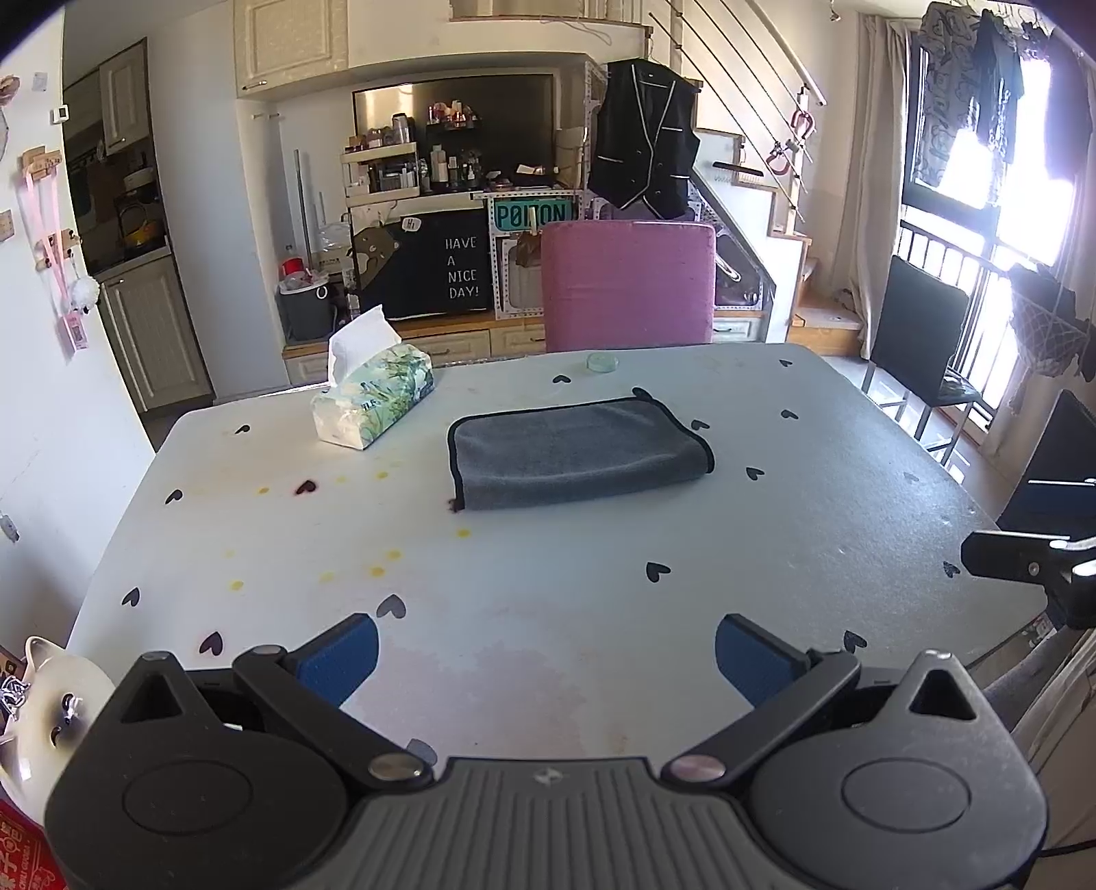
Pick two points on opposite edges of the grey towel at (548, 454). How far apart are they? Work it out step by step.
Physical size ~ 29.7 cm
Opposite edges: (452, 470), (690, 431)
Size in pixels = sqrt((690 - 452)**2 + (470 - 431)**2) = 241 px
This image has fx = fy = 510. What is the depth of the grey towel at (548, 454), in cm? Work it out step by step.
Distance = focal length * physical size / size in pixels = 510 * 29.7 / 241 = 62.9 cm
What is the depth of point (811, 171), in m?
2.257
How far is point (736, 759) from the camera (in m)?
0.062
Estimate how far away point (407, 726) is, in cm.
36.3
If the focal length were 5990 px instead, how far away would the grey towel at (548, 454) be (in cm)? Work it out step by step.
Distance = focal length * physical size / size in pixels = 5990 * 29.7 / 241 = 738.2 cm
